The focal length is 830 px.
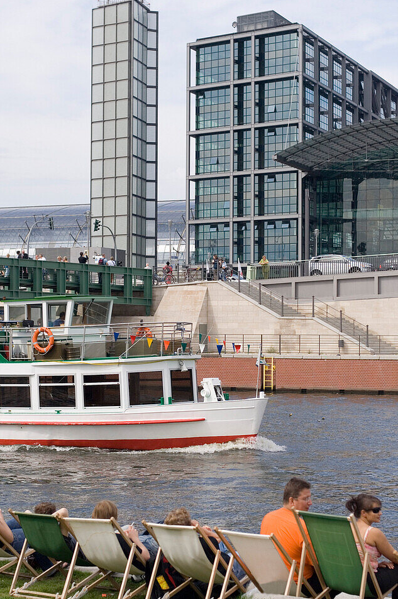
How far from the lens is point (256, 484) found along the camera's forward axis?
20227mm

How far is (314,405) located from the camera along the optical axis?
39.7 m

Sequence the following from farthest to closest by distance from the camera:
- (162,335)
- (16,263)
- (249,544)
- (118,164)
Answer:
1. (118,164)
2. (16,263)
3. (162,335)
4. (249,544)

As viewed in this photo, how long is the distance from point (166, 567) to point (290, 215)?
230 ft

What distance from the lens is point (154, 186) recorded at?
71054 millimetres

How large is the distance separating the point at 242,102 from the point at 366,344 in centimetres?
3553

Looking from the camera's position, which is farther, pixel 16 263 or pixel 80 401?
pixel 16 263

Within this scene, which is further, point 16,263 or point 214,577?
point 16,263

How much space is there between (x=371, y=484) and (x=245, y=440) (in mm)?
5066

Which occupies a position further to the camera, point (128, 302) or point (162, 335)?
point (128, 302)

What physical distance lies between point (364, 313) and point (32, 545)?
4989 cm

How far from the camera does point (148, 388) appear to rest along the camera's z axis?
2482cm

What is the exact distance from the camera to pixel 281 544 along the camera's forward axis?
871 centimetres

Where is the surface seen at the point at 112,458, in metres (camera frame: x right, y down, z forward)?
(-2.49, 4.60, 24.02)

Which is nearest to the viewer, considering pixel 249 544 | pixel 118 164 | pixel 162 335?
pixel 249 544

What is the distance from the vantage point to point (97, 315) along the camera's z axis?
89.9 ft

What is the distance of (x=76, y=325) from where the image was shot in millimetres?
26074

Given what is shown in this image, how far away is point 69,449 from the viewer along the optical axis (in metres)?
25.1

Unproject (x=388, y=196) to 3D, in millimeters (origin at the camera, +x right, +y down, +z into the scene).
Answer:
(16708, -9072, 73547)

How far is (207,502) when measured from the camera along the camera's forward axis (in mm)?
17963

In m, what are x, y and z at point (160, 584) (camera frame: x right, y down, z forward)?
(-0.43, 3.13, 9.09)

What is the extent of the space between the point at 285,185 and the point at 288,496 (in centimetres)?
7063

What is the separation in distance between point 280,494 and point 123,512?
159 inches
